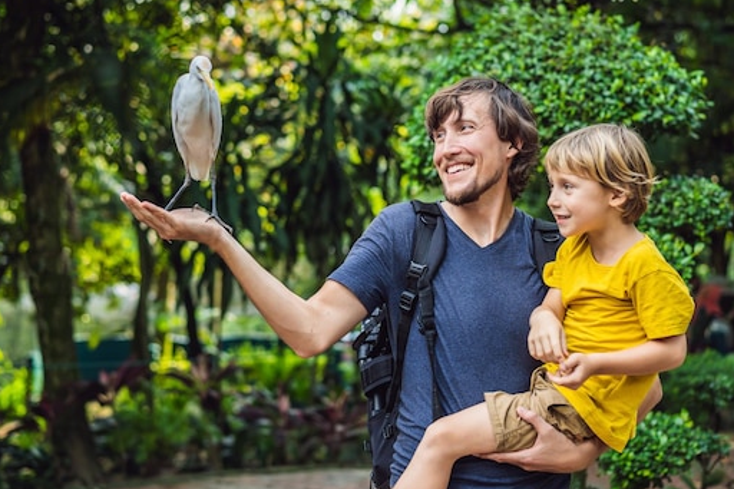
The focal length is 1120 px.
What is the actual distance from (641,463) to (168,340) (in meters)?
9.67

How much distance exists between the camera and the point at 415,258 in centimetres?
238

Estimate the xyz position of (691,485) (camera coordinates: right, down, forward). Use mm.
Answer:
(1585, 1176, 5455)

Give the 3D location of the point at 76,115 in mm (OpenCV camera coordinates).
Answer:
(-2189, -973, 8416)

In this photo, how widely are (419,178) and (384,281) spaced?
2228 millimetres

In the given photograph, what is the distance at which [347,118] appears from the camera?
8.62 m

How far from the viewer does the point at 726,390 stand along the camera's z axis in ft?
17.2

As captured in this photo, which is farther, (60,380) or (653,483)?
(60,380)

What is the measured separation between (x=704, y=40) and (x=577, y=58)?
557 cm

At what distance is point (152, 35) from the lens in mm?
8166

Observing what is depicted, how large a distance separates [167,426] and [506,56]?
4689 mm

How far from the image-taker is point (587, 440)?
2307 mm

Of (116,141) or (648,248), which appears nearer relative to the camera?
(648,248)

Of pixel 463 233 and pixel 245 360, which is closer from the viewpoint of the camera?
pixel 463 233

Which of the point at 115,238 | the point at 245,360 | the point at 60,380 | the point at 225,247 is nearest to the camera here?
the point at 225,247

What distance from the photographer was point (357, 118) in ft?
28.5

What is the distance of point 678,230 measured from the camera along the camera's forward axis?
478cm

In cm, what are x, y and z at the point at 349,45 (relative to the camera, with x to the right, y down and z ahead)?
(-15, -169, 947)

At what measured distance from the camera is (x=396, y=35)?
984 centimetres

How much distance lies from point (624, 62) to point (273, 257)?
4801 mm

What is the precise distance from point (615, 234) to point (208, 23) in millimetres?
7357

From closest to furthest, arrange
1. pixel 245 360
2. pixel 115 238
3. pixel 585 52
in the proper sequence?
1. pixel 585 52
2. pixel 245 360
3. pixel 115 238

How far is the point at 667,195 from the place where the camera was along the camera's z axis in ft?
14.7
